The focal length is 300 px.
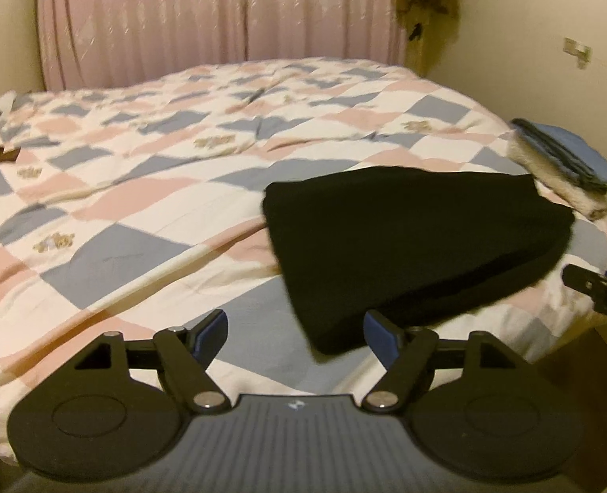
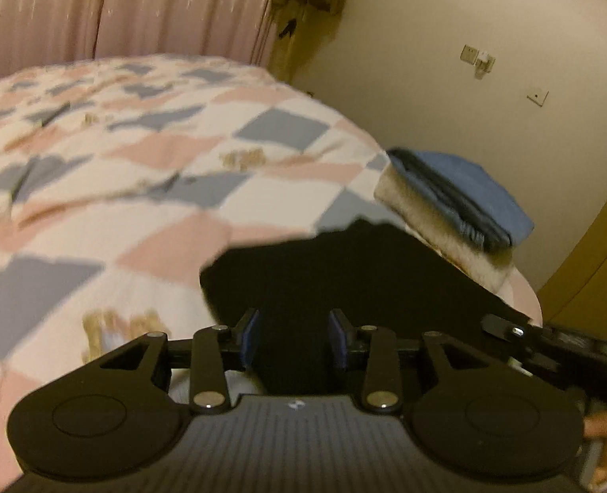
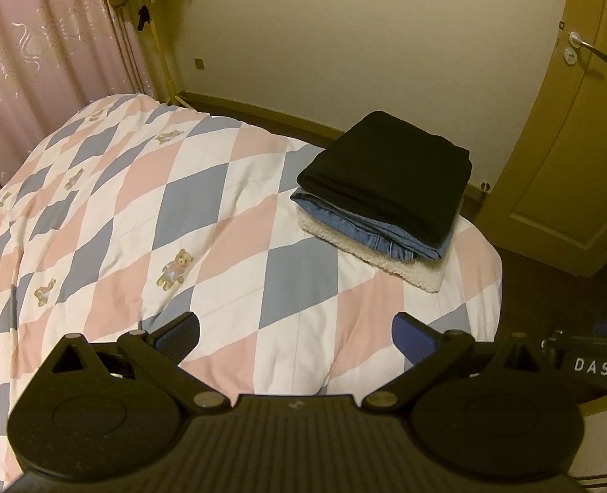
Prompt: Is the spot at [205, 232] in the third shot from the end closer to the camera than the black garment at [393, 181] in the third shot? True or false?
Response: true

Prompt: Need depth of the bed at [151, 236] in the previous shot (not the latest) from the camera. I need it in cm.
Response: approx. 26.2 centimetres

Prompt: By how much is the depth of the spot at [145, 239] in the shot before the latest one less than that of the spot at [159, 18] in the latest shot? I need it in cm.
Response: 96.5 centimetres

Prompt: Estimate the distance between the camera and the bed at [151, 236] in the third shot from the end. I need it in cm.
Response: approx. 30.5 centimetres

